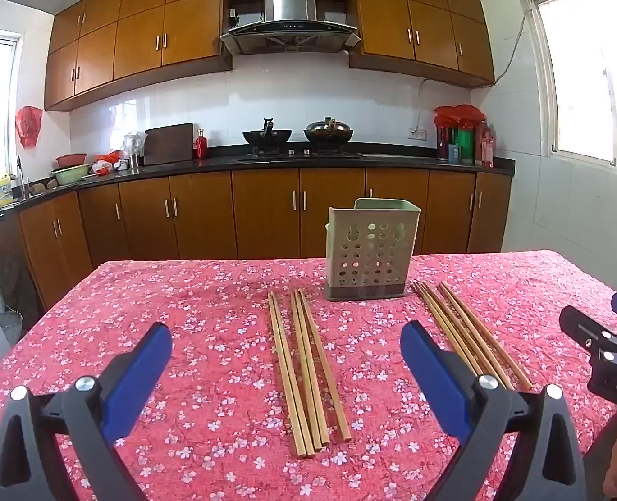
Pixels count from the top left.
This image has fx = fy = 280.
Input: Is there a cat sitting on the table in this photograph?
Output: No, there is no cat on the table.
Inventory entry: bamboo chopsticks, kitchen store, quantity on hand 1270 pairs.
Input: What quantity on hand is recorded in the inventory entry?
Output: 1270 pairs
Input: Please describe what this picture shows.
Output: The picture shows a kitchen with brown cabinets and a dark countertop, in front of which a table covered with a pink floral cloth holds several chopsticks and a pale green perforated holder, with robotic grippers visible at the edges.
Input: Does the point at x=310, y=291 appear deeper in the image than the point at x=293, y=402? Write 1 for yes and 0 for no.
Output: 1
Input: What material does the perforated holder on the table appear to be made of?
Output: The holder appears to be made of plastic.
